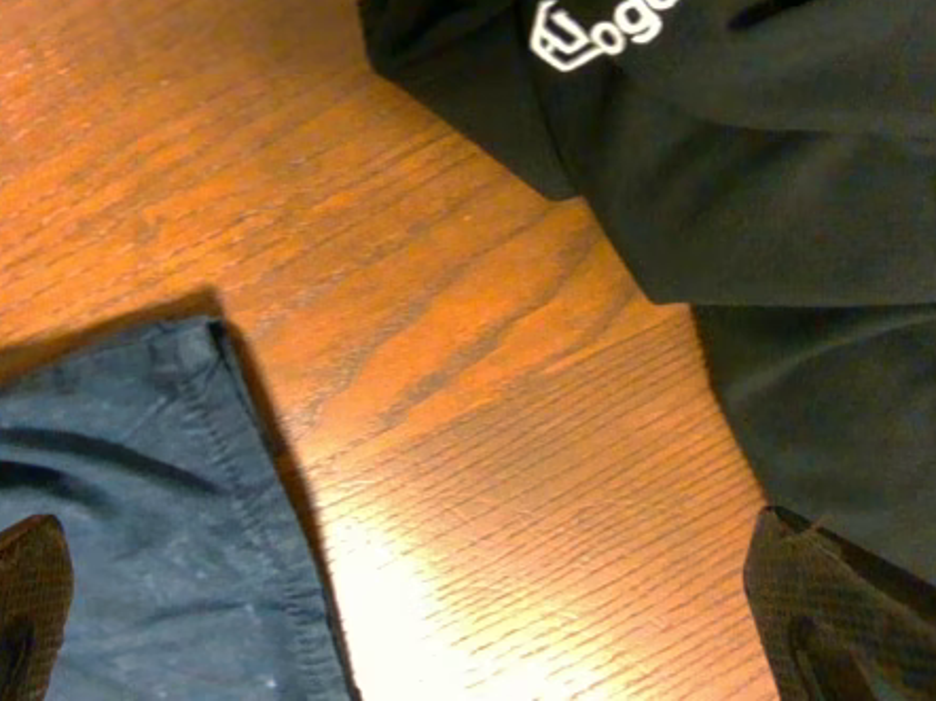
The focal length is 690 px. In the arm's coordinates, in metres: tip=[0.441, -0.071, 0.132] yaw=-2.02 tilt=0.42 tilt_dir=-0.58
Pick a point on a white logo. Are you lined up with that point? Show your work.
White logo: at (566, 45)
Going straight down, the gripper lands at: (381, 411)
Error right in the picture ≈ 0.052 m
Error up in the picture ≈ 0.113 m
Picture right, in the arm's axes = (cos(yaw), sin(yaw)) = (cos(-2.02), sin(-2.02)) = (-0.434, -0.901)
Picture up, in the arm's axes = (-sin(yaw), cos(yaw)) = (0.901, -0.434)
Move = error right * picture right + error up * picture up = 0.052 * (-0.434, -0.901) + 0.113 * (0.901, -0.434) = (0.079, -0.096) m
New position = tip + move = (0.441, -0.071) + (0.079, -0.096) = (0.520, -0.167) m
Length of the move = sqrt(0.079^2 + (-0.096)^2) = 0.124 m
Lined up (within 0.02 m)? 0.124 >= 0.02, so no
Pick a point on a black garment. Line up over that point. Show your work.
Black garment: at (816, 149)
Going straight down, the gripper lands at: (381, 411)
Error right in the picture ≈ 0.129 m
Error up in the picture ≈ 0.084 m
Picture right, in the arm's axes = (cos(yaw), sin(yaw)) = (cos(-2.02), sin(-2.02)) = (-0.434, -0.901)
Picture up, in the arm's axes = (-sin(yaw), cos(yaw)) = (0.901, -0.434)
Move = error right * picture right + error up * picture up = 0.129 * (-0.434, -0.901) + 0.084 * (0.901, -0.434) = (0.020, -0.153) m
New position = tip + move = (0.441, -0.071) + (0.020, -0.153) = (0.461, -0.224) m
Length of the move = sqrt(0.020^2 + (-0.153)^2) = 0.154 m
Lined up before moving (within 0.02 m)? 0.154 >= 0.02, so no
